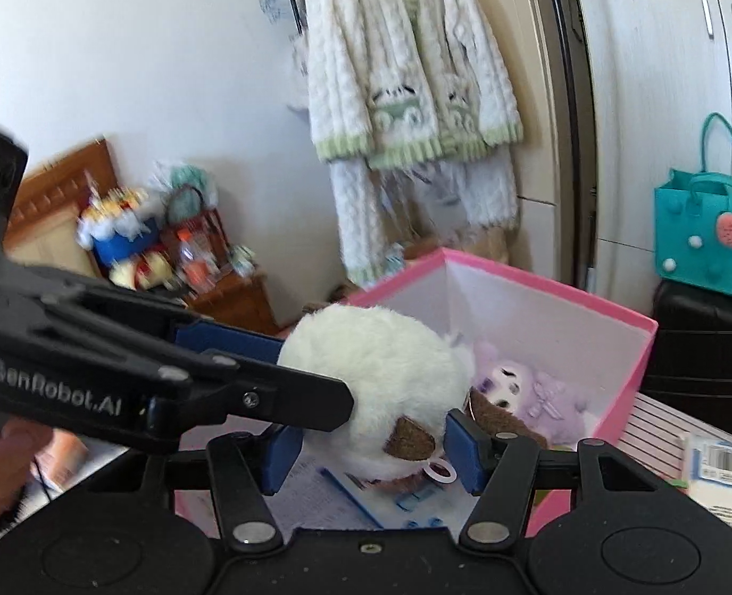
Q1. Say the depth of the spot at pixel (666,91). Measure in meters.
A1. ~0.575 meters

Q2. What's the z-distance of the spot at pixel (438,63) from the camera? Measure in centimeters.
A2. ~82.8 centimeters

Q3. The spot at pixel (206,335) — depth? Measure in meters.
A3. ~0.158 meters

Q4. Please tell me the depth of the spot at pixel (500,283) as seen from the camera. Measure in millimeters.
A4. ~306 millimeters

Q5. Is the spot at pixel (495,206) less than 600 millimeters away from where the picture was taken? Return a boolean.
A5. false

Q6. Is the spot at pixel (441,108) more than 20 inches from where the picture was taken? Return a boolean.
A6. true

